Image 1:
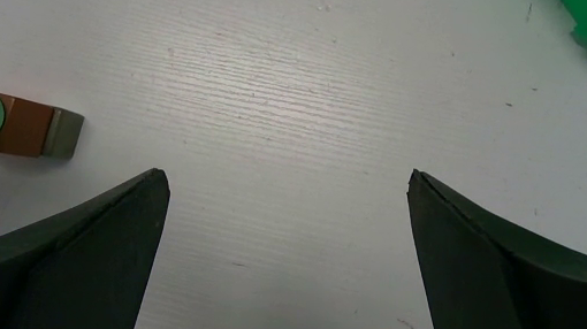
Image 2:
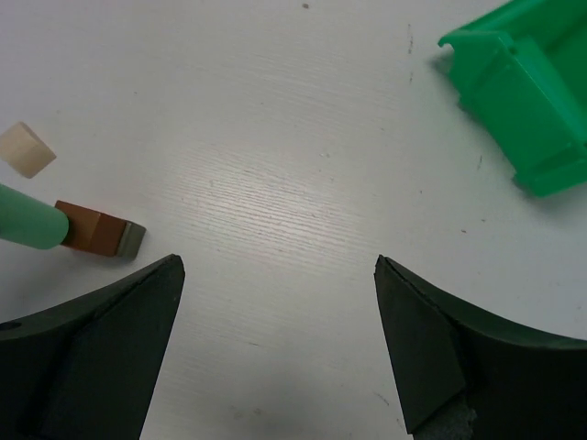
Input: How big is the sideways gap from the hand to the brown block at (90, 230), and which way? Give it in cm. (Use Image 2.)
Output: left by 13.9 centimetres
